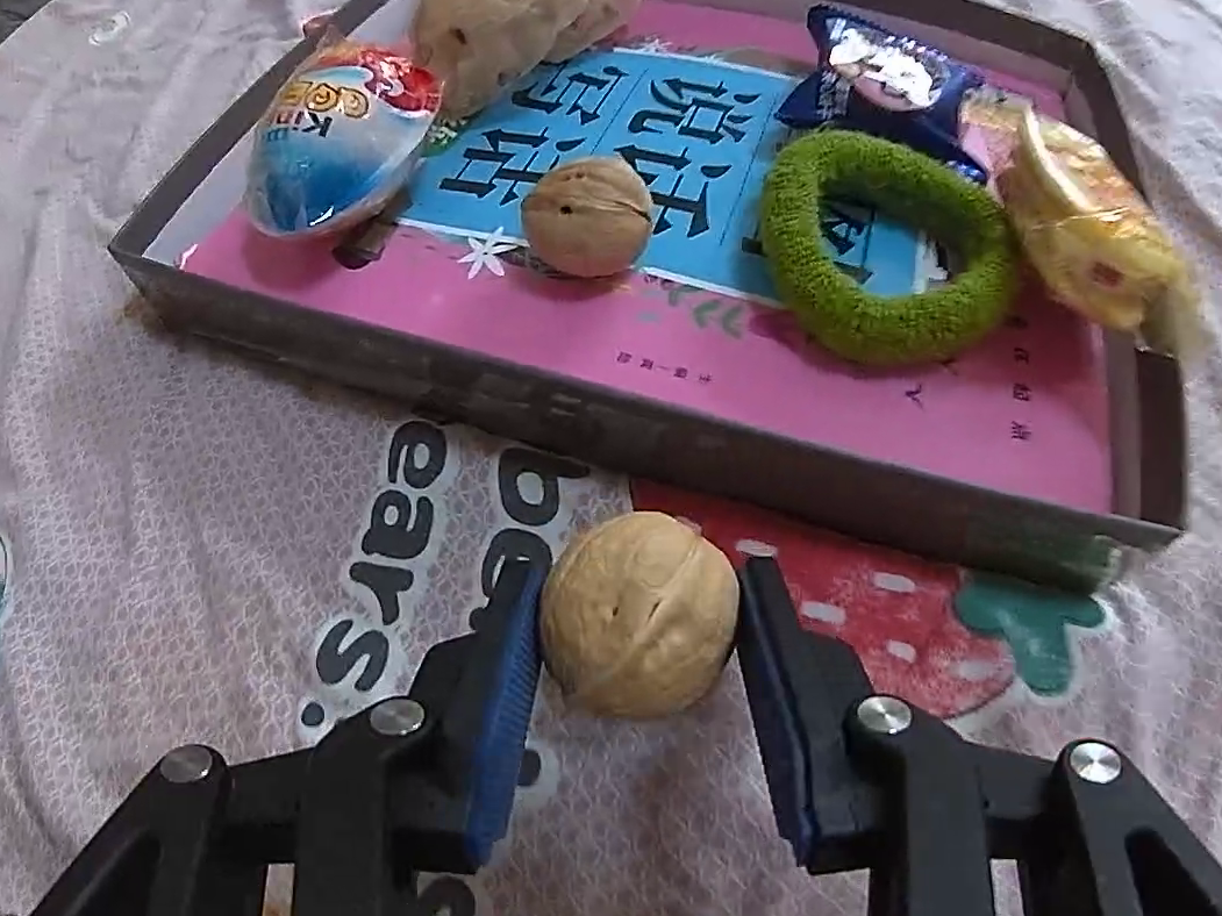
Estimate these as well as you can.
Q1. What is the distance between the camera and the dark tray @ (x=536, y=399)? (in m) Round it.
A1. Approx. 0.15 m

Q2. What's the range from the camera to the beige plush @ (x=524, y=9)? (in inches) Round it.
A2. Approx. 9 in

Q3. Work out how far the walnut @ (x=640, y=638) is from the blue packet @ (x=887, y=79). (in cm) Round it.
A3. Approx. 19 cm

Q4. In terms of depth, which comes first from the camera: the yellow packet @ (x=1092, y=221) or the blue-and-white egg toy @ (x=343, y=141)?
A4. The yellow packet

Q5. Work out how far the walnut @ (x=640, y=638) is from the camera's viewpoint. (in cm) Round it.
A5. Approx. 10 cm

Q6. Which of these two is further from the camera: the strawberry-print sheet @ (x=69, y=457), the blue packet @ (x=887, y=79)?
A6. The blue packet

